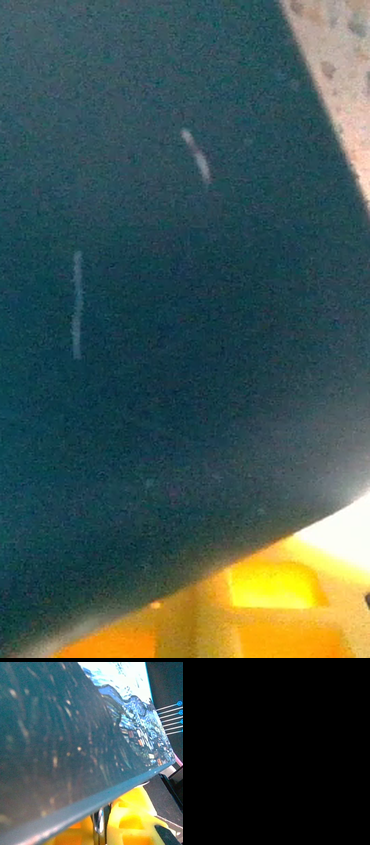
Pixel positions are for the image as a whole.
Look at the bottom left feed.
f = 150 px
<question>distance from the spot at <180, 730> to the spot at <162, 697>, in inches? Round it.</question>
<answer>The distance is about 6in.</answer>
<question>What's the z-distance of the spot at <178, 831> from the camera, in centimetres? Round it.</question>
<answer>Depth: 10cm.</answer>
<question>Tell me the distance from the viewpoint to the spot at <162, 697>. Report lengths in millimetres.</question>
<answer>Somewhere near 615mm.</answer>
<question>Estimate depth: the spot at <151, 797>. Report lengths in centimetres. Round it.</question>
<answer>Depth: 10cm.</answer>
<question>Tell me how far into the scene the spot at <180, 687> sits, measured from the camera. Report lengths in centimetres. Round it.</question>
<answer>It's 57cm away.</answer>
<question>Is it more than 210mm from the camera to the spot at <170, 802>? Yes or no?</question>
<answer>no</answer>
